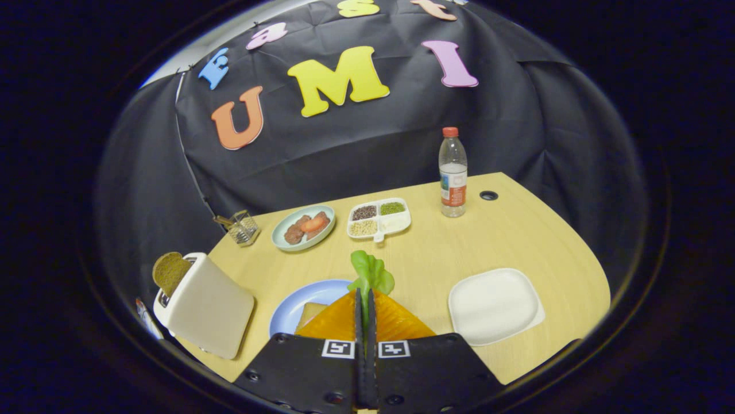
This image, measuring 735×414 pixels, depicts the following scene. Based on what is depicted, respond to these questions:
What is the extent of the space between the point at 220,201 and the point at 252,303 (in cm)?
84.6

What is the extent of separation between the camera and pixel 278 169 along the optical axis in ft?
2.388

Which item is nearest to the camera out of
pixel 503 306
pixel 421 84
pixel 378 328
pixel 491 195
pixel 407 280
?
pixel 378 328

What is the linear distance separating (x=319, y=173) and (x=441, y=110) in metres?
0.584

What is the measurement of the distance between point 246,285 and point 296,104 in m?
0.753

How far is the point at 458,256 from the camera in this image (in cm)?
31.2

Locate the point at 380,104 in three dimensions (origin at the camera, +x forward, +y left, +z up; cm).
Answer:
(58.9, -3.0, 46.4)

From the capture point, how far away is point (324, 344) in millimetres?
58

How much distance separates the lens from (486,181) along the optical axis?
0.557 metres

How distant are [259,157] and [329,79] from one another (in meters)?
0.499

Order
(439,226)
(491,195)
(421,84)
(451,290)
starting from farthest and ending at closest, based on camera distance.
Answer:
(421,84), (491,195), (439,226), (451,290)

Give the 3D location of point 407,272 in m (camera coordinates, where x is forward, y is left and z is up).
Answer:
(0.313, -0.062, -0.127)

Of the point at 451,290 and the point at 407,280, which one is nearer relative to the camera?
the point at 451,290

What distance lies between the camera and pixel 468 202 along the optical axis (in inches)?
18.64

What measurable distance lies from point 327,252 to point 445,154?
0.371 meters

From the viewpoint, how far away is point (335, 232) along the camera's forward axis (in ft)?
1.648

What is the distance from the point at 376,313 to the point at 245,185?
3.081 ft

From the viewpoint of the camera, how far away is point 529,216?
13.16 inches

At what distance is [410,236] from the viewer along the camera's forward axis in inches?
16.07

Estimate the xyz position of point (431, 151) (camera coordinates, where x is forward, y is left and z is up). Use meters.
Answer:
(0.684, -0.236, 0.276)

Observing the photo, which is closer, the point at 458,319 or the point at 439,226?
the point at 458,319

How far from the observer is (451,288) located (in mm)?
253

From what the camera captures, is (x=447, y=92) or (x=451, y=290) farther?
(x=447, y=92)
